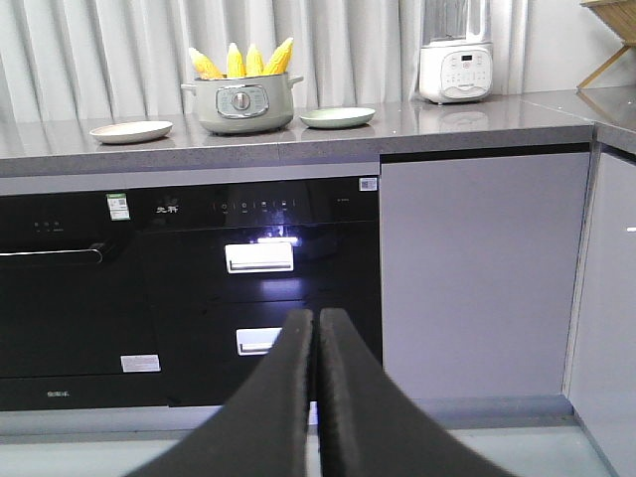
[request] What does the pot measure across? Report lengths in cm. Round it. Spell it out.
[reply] thirteen centimetres
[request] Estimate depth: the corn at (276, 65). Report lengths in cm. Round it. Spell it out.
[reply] one hundred thirty-three centimetres
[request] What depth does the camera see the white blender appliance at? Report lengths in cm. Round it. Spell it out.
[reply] one hundred forty-one centimetres
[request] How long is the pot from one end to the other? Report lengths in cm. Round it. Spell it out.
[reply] twenty-six centimetres
